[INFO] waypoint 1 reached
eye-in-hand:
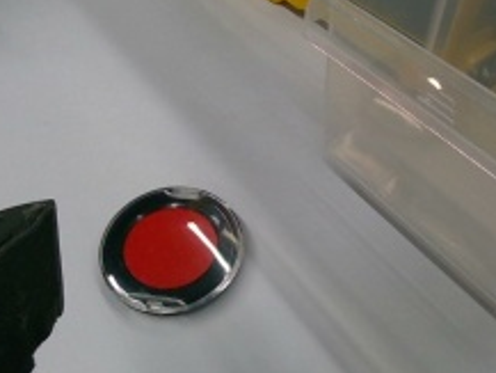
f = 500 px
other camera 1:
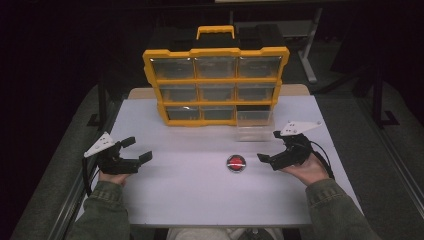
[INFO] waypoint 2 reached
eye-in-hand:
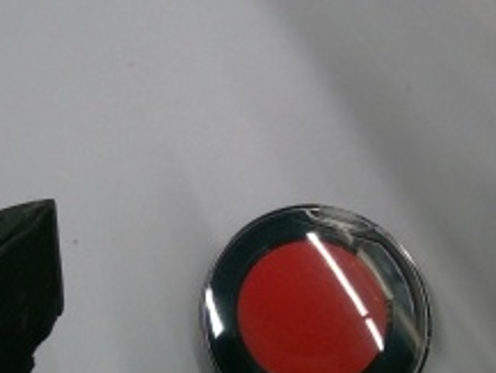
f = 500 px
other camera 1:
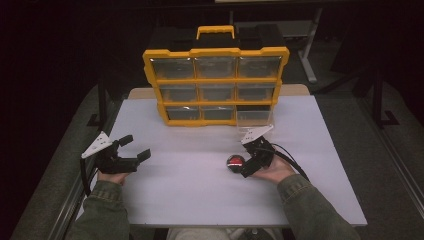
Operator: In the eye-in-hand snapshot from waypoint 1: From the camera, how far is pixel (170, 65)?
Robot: Roughly 30 cm
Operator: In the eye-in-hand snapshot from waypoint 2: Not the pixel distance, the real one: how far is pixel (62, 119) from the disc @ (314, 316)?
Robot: Roughly 11 cm
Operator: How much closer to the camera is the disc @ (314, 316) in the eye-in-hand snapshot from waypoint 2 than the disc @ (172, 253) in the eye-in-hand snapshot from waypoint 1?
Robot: 8 cm
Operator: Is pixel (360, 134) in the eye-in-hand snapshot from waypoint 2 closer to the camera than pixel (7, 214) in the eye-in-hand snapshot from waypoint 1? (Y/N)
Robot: N
